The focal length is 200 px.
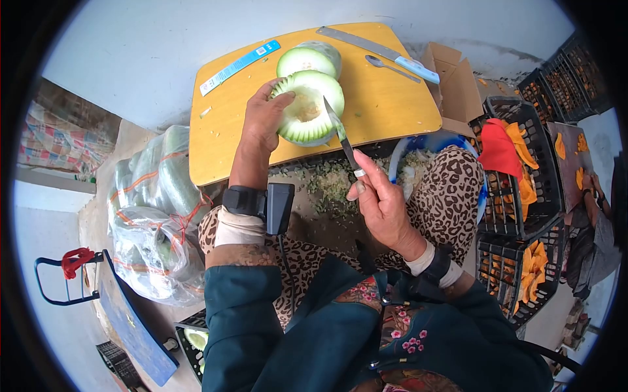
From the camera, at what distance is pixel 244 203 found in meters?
0.242

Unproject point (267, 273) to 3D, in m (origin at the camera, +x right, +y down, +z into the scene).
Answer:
(-0.071, 0.094, 0.248)

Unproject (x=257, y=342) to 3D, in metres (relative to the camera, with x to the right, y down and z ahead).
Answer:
(-0.070, 0.154, 0.171)

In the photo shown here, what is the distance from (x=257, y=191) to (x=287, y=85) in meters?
0.178

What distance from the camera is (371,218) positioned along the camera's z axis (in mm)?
258

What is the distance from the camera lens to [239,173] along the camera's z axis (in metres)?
0.248

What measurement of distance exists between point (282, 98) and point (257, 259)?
8.99 inches

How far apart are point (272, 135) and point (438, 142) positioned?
59.1 centimetres

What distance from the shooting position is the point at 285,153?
38.4cm

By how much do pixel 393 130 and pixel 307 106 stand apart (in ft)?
0.590

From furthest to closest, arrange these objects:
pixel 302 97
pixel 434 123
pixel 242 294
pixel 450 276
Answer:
1. pixel 434 123
2. pixel 302 97
3. pixel 450 276
4. pixel 242 294

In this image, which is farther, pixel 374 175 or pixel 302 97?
pixel 302 97

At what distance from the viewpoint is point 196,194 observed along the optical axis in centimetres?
52.1

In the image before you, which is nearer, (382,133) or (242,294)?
(242,294)

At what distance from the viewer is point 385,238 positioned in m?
0.259

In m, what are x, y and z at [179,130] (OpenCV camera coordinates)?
(-0.468, -0.236, 0.514)

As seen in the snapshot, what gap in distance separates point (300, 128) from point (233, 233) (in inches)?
6.81

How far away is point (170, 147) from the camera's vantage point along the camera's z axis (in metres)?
0.508

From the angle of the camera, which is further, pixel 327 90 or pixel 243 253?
pixel 327 90

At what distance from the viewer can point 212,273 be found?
0.713 feet

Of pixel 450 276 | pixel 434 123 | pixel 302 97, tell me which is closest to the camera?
pixel 450 276

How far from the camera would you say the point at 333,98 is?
0.273 metres

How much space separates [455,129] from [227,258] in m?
0.618
